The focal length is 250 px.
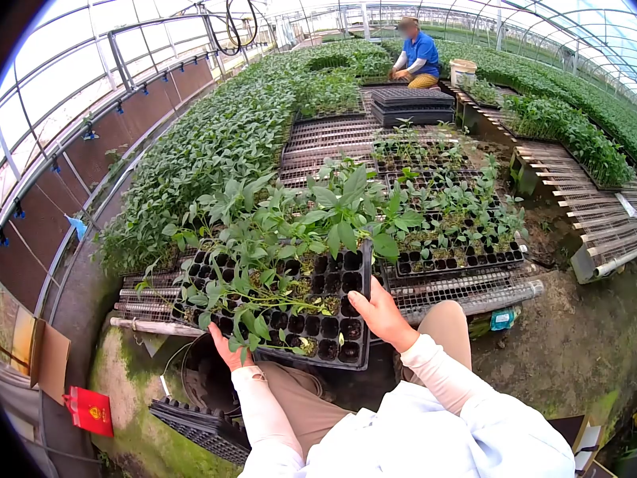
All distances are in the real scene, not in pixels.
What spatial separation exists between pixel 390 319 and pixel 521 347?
0.966 m

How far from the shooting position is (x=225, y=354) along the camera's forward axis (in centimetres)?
49.3

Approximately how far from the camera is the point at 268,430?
1.159ft

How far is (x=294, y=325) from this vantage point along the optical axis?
50.4cm

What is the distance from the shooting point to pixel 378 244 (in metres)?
0.370

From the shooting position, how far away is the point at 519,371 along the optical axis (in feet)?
2.265

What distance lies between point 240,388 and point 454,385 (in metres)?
0.419

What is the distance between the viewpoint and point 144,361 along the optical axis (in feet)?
3.689

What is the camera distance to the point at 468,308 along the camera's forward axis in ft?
2.231

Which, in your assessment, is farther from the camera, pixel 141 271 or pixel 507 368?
pixel 141 271

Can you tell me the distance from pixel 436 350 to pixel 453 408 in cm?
11.8

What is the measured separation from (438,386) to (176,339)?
117.8 cm

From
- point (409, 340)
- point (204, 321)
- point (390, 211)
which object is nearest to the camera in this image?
point (409, 340)

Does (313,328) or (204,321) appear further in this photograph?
(313,328)

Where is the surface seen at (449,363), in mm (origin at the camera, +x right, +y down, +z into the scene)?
(210, 205, 322)

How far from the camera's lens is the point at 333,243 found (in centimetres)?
35.8

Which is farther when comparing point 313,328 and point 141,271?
point 141,271

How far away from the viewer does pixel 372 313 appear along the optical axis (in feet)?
1.246

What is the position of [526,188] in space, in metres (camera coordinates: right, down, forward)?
(1.599, -0.415, 1.360)

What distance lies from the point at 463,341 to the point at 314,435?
15.97 inches

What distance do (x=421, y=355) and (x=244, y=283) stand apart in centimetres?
33.0

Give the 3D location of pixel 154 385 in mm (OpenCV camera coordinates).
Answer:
(-1003, 840, 1010)

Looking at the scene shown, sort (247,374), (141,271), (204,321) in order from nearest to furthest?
(204,321)
(247,374)
(141,271)
